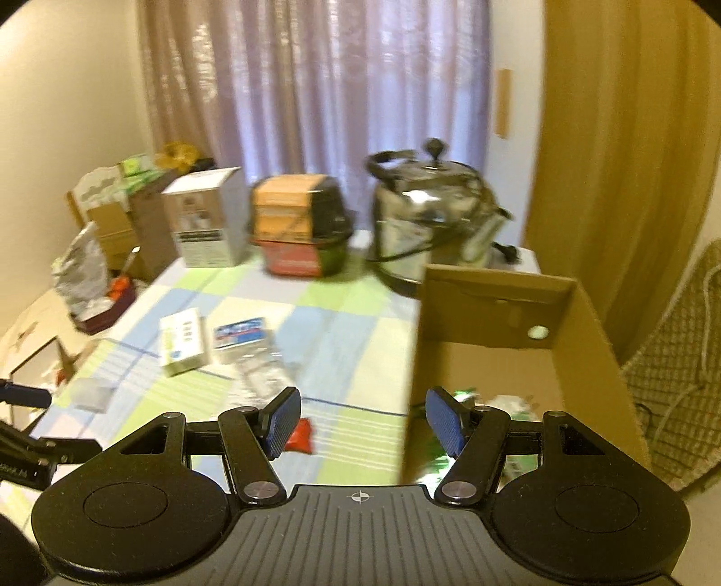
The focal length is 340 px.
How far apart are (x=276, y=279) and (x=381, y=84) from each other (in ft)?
3.704

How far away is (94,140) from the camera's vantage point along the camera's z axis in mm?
1269

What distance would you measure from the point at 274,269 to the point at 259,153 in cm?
115.9

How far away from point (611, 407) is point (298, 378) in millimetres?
384

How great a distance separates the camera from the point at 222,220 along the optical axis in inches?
23.64

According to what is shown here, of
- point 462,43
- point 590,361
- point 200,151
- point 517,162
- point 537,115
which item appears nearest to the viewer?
point 590,361

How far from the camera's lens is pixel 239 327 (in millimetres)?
486

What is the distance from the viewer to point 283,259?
59.5 cm

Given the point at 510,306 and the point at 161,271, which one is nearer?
the point at 510,306

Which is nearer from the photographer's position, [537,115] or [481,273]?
[481,273]

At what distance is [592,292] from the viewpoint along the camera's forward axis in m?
0.702

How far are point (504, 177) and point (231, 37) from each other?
1.391 m

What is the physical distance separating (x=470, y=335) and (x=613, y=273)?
0.517 meters

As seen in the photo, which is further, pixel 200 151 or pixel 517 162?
pixel 200 151

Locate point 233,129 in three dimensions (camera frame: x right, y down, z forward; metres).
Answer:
(-0.641, -0.926, 1.445)

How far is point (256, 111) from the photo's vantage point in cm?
134.5

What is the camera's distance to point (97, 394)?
40.6 centimetres

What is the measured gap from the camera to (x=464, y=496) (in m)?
0.055

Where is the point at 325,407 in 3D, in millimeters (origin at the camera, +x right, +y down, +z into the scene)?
(-43, 119, 409)

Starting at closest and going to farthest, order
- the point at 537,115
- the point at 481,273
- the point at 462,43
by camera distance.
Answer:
the point at 481,273 < the point at 537,115 < the point at 462,43

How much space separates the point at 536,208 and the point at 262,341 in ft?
1.958

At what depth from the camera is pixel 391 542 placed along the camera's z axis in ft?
0.146

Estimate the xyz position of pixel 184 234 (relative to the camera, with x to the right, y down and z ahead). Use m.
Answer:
(-0.364, -0.163, 0.622)
